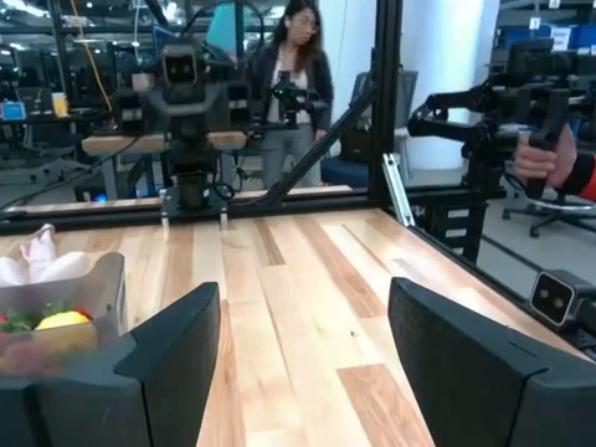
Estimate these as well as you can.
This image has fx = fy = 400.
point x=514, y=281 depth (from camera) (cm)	238.6
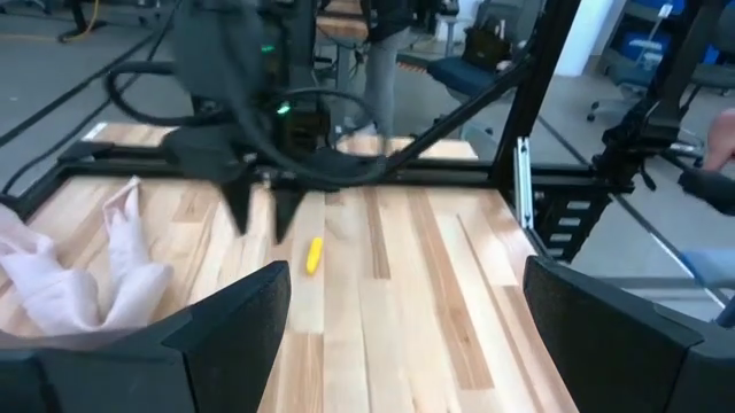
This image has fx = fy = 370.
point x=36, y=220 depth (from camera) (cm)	49.7
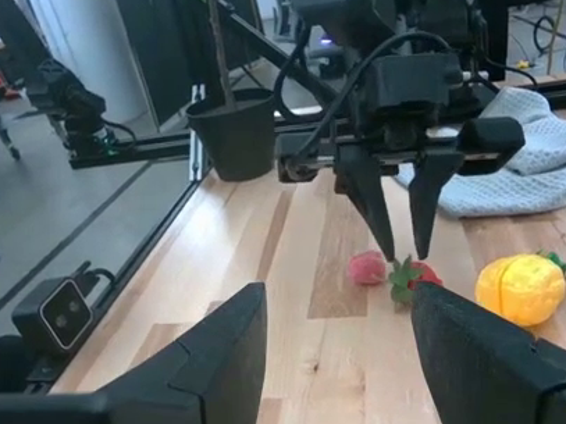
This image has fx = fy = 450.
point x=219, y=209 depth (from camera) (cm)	54.8
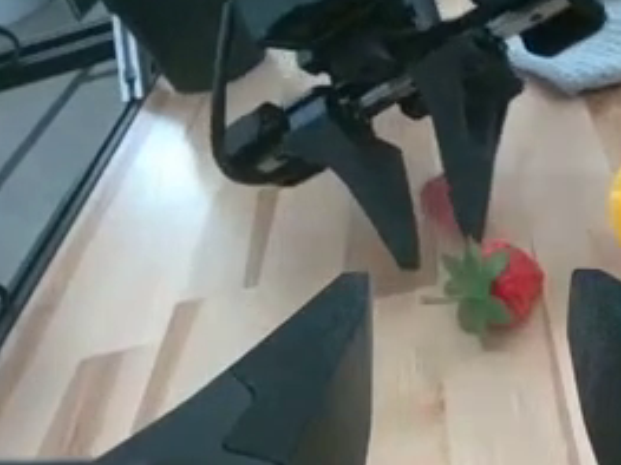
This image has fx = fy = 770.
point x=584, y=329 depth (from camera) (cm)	9.6
